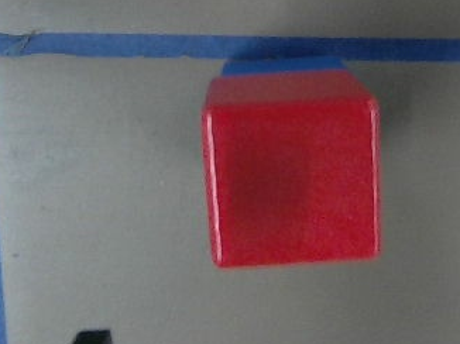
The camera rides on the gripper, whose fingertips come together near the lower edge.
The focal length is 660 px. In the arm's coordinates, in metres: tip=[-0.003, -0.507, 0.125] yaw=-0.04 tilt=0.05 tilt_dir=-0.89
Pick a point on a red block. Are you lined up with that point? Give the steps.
Red block: pixel (289, 136)
Where the gripper would land: (278, 194)
Gap right in the image: about -0.002 m
Gap up in the image: about 0.044 m
Image right, in the arm's axes = (cos(yaw), sin(yaw)) = (cos(-0.04), sin(-0.04)) = (0.999, -0.040)
Image up, in the arm's axes = (-sin(yaw), cos(yaw)) = (0.040, 0.999)
Move = gap right * image right + gap up * image up = -0.002 * (0.999, -0.040) + 0.044 * (0.040, 0.999) = (0.000, 0.044) m
New position = tip + move = (-0.003, -0.507) + (0.000, 0.044) = (-0.003, -0.463) m
Length of the move = sqrt(0.000^2 + 0.044^2) = 0.044 m
Lined up (within 0.02 m)? 0.044 >= 0.02, so no
